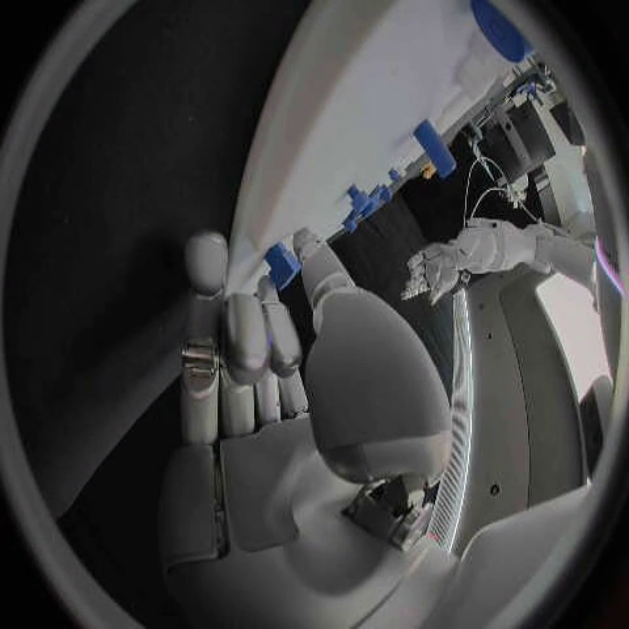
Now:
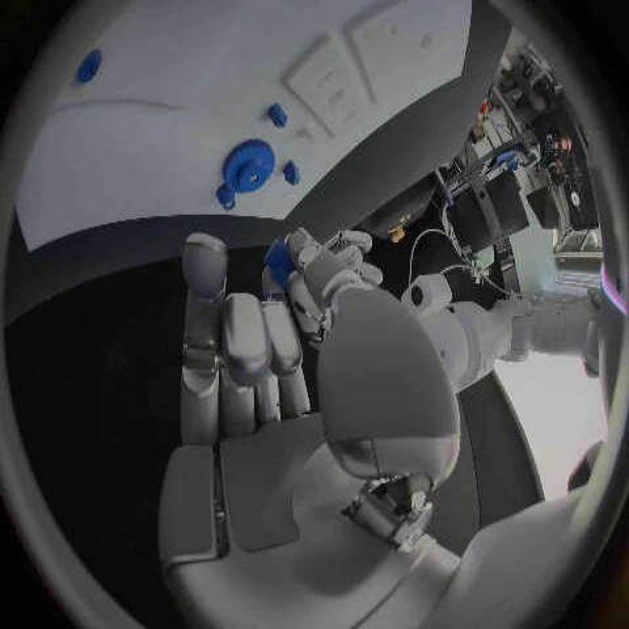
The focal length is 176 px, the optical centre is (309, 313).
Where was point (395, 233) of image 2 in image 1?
[426, 170]
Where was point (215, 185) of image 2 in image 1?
[344, 218]
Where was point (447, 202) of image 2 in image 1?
[477, 137]
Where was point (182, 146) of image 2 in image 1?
[344, 209]
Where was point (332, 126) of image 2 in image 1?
[412, 158]
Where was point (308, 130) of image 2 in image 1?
[399, 166]
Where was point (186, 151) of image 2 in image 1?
[343, 210]
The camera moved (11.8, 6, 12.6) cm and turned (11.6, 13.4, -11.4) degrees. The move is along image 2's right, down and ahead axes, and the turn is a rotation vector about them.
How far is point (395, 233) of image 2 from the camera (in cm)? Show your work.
In image 1: (426, 170)
Lens distortion: too large to triangulate
Depth by eye ≈ 195.9 cm
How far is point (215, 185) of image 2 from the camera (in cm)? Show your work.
In image 1: (344, 218)
Lens distortion: too large to triangulate
Depth by eye ≈ 16.7 cm
